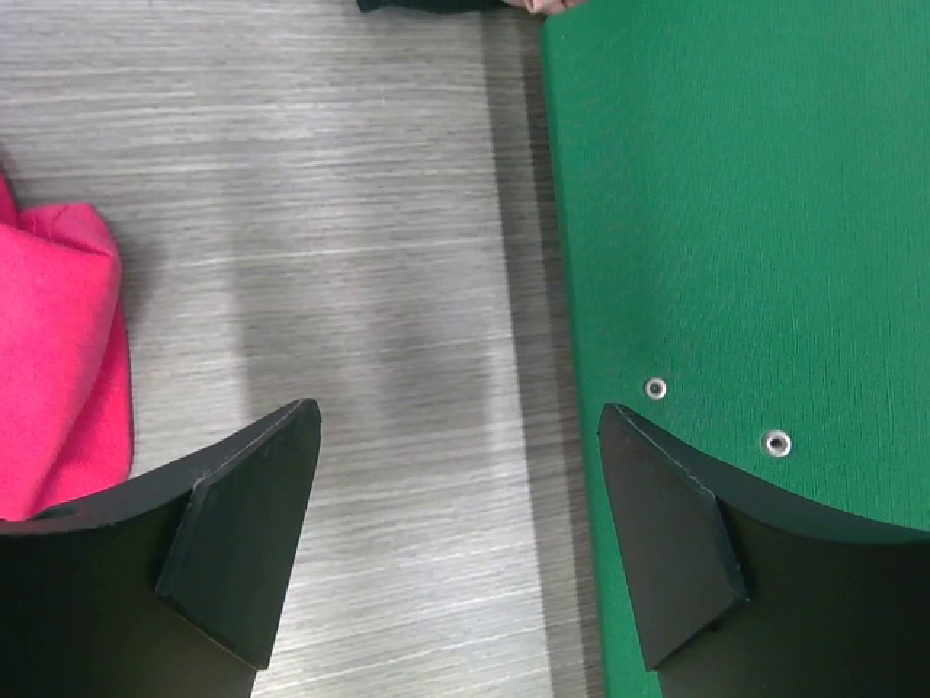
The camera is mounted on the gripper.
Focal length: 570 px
- the cloth at (66, 422) separation from fingertips (mm): 117
